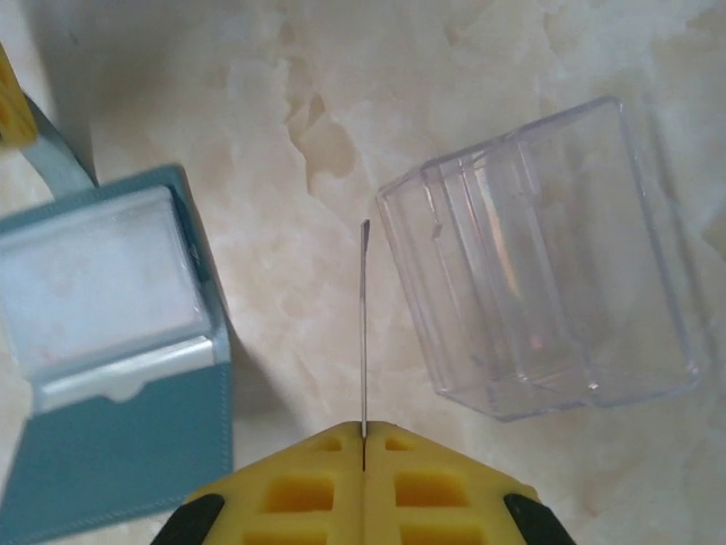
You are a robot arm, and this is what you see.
Any idea how far point (309, 101) is from point (75, 349) (cm)?
=> That's roughly 16.1 cm.
please estimate depth for point (661, 479)
Report lengths in cm.
=> Roughly 21.5 cm.
Kindly provide the distance between point (661, 479) and point (429, 468). Report lengths in cm.
=> Roughly 21.0 cm in a straight line.
Of point (429, 468) and point (75, 349), which lies nearer to the camera?
=> Point (429, 468) is nearer the lens.
